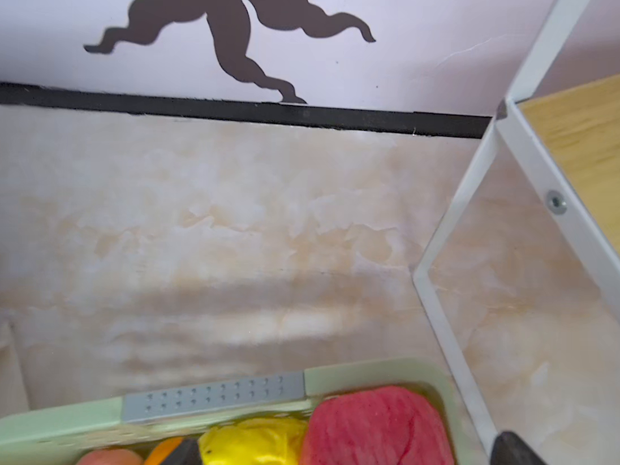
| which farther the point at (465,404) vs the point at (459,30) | point at (459,30) |
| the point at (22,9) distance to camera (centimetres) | 34.2 |
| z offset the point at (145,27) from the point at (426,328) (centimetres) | 8.4 |
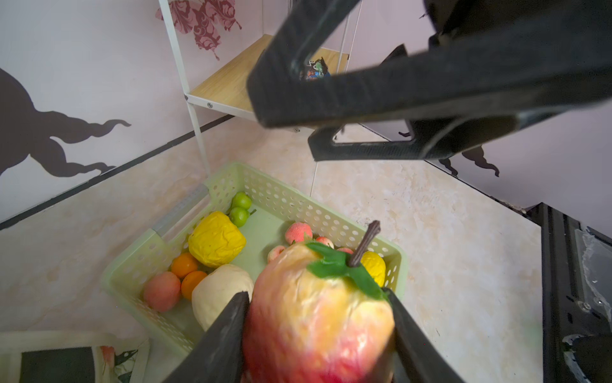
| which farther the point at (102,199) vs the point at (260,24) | point at (260,24) |
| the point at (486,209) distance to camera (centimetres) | 46.2 |
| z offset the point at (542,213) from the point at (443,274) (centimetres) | 11.7 |
